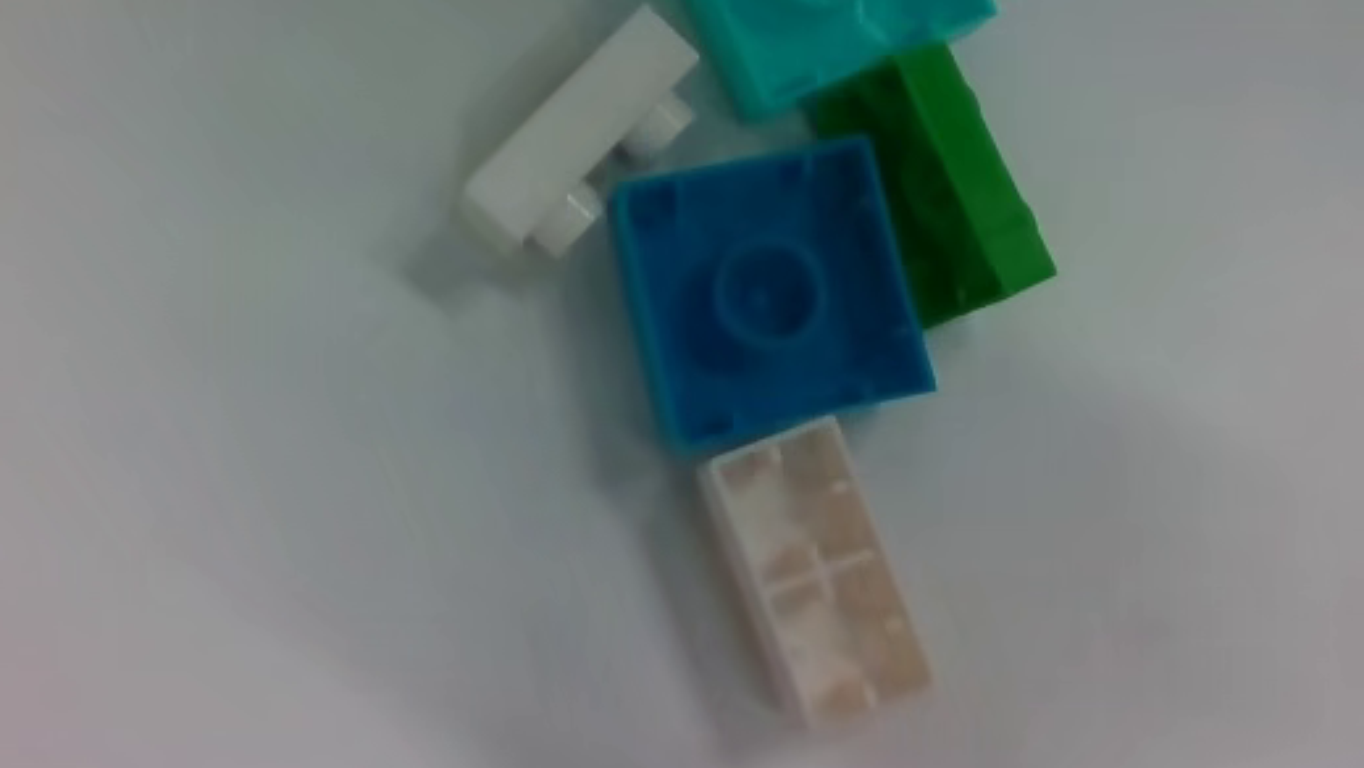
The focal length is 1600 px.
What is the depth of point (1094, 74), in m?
0.207
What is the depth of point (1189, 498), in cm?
19.8
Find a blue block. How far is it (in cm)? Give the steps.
Location: (766, 295)
Edges: (635, 328), (899, 255)
Span in the image = √((899 - 635)² + (328 - 255)²) = 274 px
True span ≈ 3.2 cm
Depth = focal length · true span / span in the image = 1600 · 3.2 / 274 = 18.7 cm
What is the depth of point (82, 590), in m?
0.184
